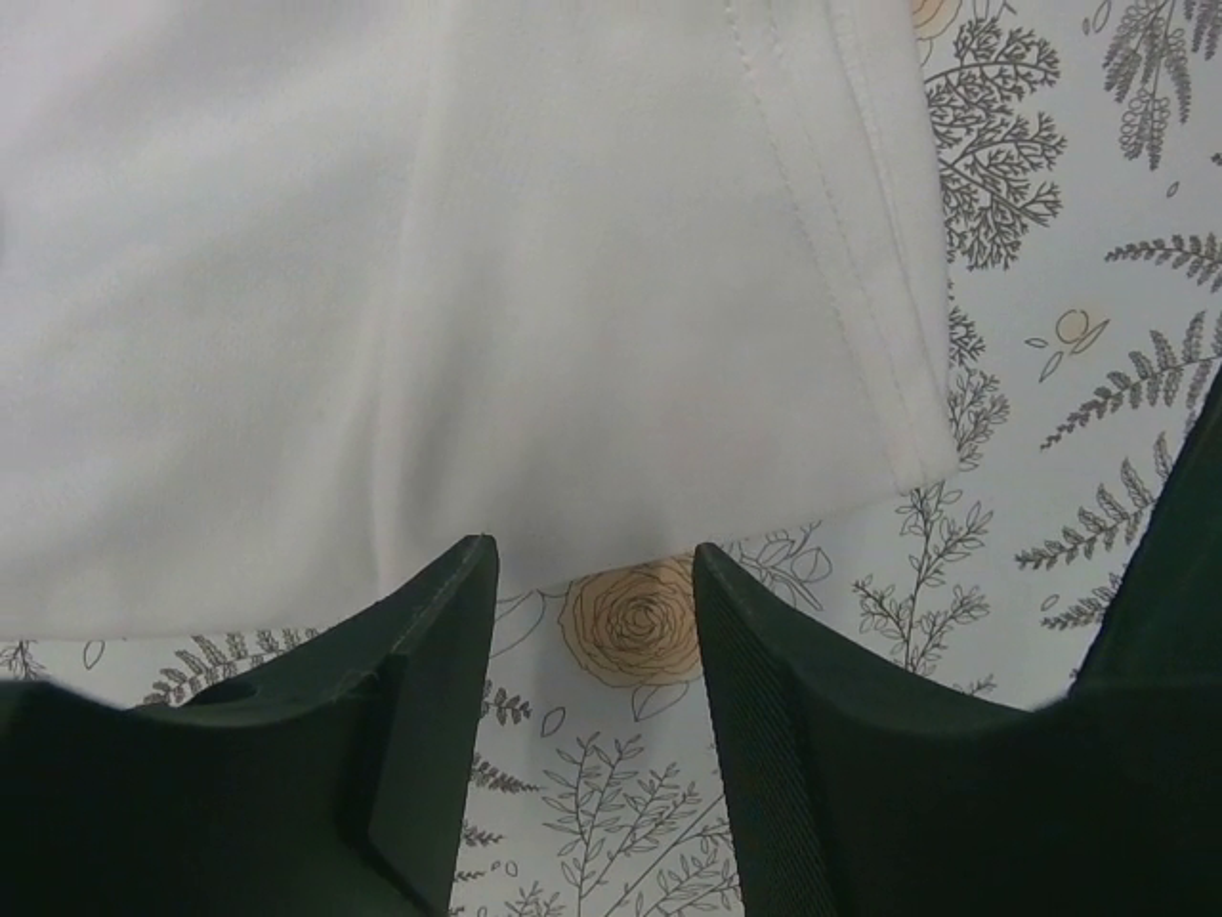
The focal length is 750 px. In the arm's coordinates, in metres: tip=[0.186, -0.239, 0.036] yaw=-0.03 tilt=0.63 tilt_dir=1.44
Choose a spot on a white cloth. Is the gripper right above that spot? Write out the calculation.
White cloth: at (375, 281)
Going straight down, the gripper lands at: (583, 520)
Gap right in the image: about -0.043 m
Gap up in the image: about 0.053 m
Image right, in the arm's axes = (cos(yaw), sin(yaw)) = (cos(-0.03), sin(-0.03)) = (1.000, -0.030)
Image up, in the arm's axes = (-sin(yaw), cos(yaw)) = (0.030, 1.000)
Move = gap right * image right + gap up * image up = -0.043 * (1.000, -0.030) + 0.053 * (0.030, 1.000) = (-0.041, 0.054) m
Goal = tip + move = (0.186, -0.239) + (-0.041, 0.054) = (0.145, -0.185) m
Length of the move = sqrt((-0.041)^2 + 0.054^2) = 0.068 m
Lined up (within 0.02 m)? 0.068 >= 0.02, so no
